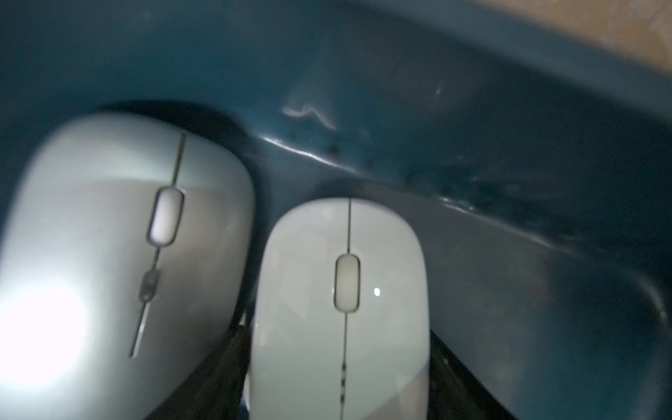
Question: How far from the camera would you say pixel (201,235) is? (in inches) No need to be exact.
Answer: 3 in.

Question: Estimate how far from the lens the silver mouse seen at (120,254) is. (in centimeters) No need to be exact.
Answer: 7 cm.

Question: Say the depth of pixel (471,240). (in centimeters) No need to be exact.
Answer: 10 cm.

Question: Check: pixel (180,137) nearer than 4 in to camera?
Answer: Yep.

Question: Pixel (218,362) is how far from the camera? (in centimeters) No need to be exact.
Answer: 7 cm.

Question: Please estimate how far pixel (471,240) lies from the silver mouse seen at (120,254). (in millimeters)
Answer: 123 mm.

